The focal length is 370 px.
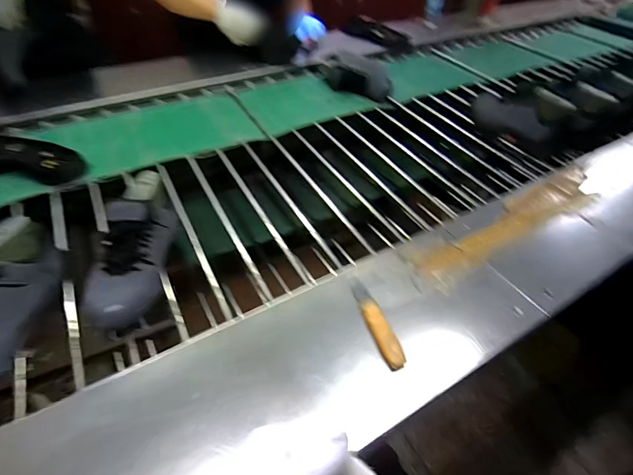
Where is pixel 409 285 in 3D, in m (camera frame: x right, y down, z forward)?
(0.151, 0.078, 0.590)

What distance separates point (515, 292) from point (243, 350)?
0.435 meters

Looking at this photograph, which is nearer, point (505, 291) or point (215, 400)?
point (215, 400)

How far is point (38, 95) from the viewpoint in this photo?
128.1 centimetres

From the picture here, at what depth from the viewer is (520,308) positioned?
1.863 ft

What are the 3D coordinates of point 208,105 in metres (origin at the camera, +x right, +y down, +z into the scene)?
(-0.296, -0.364, 1.039)

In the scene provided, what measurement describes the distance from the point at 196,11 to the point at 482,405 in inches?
59.71

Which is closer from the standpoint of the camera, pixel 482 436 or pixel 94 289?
pixel 94 289

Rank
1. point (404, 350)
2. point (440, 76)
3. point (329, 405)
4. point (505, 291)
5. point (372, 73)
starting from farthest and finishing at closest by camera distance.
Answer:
point (440, 76), point (372, 73), point (505, 291), point (404, 350), point (329, 405)

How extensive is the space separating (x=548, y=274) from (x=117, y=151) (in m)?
0.966

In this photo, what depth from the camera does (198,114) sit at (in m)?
1.018

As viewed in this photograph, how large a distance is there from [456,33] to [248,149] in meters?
1.049

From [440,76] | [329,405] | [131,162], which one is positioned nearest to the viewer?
[329,405]

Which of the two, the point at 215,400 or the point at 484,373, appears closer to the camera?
the point at 215,400

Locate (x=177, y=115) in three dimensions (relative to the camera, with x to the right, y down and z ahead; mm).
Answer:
(-370, -326, 1010)

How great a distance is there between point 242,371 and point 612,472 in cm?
123.4

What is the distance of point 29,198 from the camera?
794 mm

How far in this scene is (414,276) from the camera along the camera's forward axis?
23.83 inches

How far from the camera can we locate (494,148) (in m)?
0.965

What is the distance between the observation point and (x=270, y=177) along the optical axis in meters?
0.859

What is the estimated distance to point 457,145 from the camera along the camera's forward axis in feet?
3.217

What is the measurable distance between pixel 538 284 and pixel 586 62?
131.5 centimetres

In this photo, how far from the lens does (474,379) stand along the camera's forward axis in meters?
1.211
